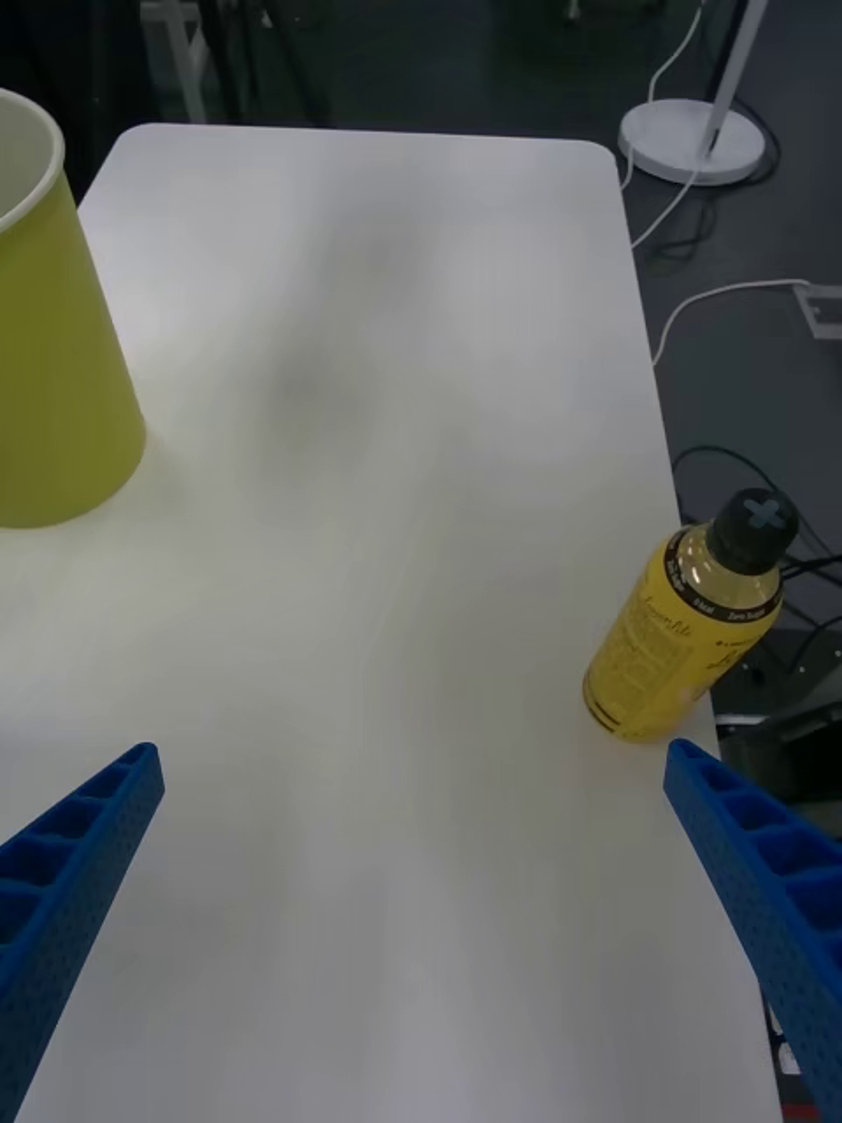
If both were moved onto an empty tray, which would take up more of its surface, the black cap at (753,529) or the bottle at (697,606)?
the bottle
Is it false that the bottle at (697,606) is bigger than the black cap at (753,529) in real life?
no
Which vertical edge of the frame is the closest one to the bottle at (697,606), left or right?
right
Swinging the camera left or right would put the black cap at (753,529) farther from the centre of view. Which is it?
left
